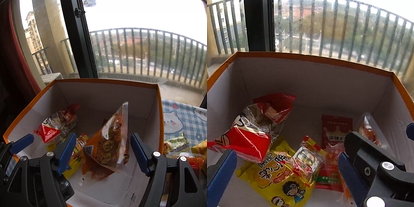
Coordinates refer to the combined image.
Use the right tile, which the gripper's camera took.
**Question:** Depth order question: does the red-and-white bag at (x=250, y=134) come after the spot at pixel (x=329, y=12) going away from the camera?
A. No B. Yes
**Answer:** A

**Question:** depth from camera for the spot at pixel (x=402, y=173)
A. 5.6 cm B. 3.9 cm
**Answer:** A

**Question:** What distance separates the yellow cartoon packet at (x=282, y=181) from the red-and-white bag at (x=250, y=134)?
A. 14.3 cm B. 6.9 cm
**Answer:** B

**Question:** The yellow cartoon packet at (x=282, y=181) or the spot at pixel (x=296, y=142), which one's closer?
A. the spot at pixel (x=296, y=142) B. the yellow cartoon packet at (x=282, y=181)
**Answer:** B

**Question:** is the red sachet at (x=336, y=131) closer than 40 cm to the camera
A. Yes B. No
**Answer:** A

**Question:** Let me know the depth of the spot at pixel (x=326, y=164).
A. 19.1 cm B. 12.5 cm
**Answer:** A

